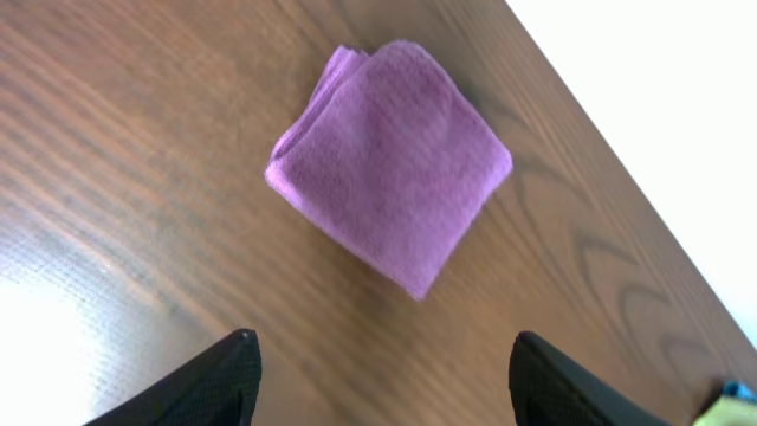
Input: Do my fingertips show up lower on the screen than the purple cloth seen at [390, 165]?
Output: yes
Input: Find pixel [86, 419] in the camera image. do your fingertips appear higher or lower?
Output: higher
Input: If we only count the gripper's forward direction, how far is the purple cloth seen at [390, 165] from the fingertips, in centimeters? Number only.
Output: 16.2
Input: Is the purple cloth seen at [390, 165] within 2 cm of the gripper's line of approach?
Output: yes
